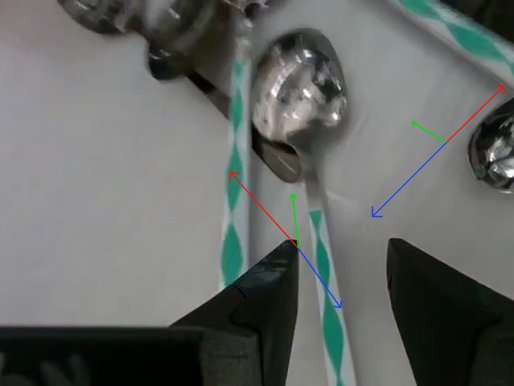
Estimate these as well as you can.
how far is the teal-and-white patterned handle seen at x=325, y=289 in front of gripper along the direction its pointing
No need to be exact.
approximately 0.05 metres
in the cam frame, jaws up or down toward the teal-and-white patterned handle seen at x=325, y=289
down
